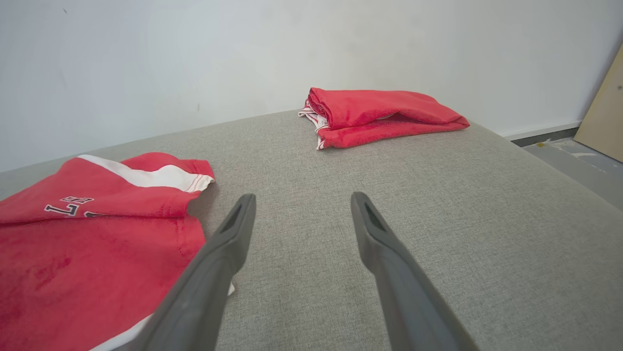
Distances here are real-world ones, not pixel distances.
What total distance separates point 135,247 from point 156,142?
0.279 meters

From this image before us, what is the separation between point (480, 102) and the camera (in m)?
0.726

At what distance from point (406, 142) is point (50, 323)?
38.0 centimetres

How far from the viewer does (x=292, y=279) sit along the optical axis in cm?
18.3

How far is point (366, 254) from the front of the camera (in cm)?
8.9

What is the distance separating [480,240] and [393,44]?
582 mm

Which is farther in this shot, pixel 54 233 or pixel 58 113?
pixel 58 113

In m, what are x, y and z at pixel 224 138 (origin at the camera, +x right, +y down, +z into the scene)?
(-0.137, -0.087, 0.379)

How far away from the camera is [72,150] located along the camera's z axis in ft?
1.954

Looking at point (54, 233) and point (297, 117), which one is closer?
point (54, 233)

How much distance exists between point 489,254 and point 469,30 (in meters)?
0.690

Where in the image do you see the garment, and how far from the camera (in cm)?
(97, 233), 19.6 cm

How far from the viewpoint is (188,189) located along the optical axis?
233mm

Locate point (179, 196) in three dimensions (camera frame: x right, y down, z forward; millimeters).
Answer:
(-117, 3, 212)

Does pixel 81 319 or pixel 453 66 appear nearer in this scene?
pixel 81 319

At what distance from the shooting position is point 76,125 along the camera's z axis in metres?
0.567

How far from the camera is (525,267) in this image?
0.565ft

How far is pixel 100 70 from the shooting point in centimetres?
51.7
